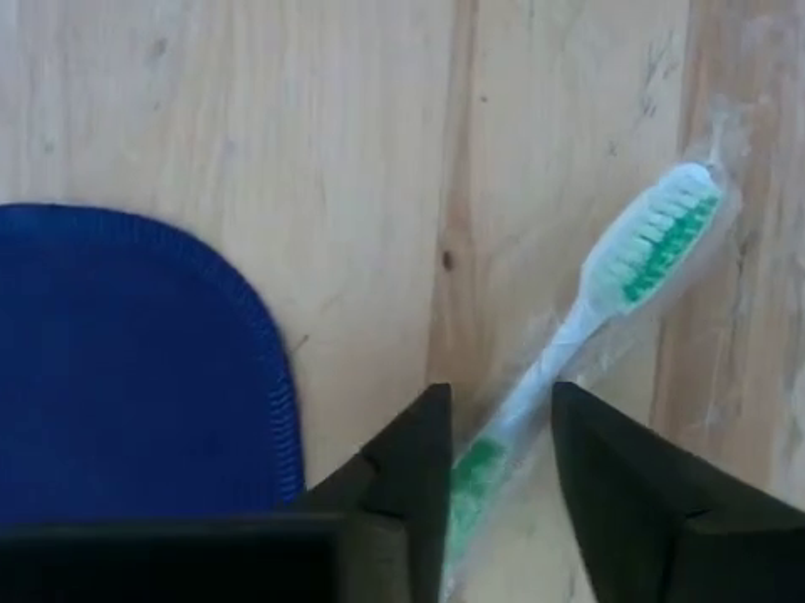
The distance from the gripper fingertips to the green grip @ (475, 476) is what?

1.6 centimeters

